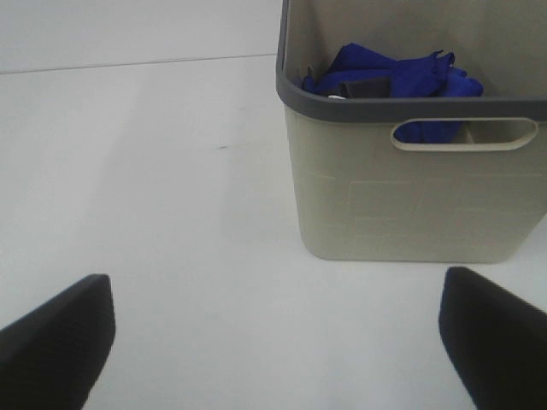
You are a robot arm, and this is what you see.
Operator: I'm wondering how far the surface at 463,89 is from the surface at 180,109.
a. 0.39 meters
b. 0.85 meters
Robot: a
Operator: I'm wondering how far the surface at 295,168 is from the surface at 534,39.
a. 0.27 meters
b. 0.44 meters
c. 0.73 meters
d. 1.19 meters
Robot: a
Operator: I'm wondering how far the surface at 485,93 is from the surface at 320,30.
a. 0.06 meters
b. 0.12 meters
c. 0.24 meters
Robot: c
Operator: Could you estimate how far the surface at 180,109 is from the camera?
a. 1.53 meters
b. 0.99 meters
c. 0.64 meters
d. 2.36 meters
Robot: c
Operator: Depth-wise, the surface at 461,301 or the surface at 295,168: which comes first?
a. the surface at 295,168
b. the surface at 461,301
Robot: b
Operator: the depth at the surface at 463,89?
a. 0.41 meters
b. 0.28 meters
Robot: a
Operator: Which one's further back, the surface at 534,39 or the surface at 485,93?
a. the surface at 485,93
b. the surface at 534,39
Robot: a
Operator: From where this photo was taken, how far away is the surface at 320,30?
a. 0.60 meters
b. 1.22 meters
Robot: a
